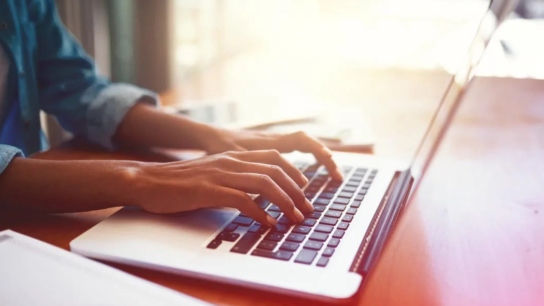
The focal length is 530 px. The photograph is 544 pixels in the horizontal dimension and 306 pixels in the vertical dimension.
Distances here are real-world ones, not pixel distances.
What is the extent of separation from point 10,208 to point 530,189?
27.0 inches

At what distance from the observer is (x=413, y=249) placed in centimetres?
58

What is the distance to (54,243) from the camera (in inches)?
21.8

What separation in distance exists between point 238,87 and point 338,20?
4.40 metres

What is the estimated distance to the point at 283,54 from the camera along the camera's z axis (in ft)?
6.87

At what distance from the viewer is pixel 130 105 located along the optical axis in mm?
936

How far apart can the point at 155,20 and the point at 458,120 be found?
5.70 feet

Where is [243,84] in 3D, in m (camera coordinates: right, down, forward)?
(-0.08, -0.19, 1.50)

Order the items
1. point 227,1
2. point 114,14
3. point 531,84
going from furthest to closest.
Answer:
point 227,1 → point 114,14 → point 531,84

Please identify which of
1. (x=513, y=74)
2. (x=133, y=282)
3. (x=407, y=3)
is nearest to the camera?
(x=133, y=282)

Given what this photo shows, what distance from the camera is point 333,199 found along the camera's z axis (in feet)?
2.20

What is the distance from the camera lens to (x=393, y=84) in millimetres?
1510

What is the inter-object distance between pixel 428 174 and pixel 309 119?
0.33m

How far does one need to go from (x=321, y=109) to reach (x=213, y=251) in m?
0.71

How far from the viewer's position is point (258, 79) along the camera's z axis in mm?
1578

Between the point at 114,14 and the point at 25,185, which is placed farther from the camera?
the point at 114,14

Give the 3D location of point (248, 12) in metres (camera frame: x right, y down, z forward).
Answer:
(-0.17, -1.06, 4.00)

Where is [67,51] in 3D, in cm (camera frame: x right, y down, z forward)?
(-40, -20, 101)

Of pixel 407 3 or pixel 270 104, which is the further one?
pixel 407 3

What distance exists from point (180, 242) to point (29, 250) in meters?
0.14

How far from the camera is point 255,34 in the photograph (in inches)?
159

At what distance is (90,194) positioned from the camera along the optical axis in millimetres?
606

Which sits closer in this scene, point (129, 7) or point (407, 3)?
point (129, 7)
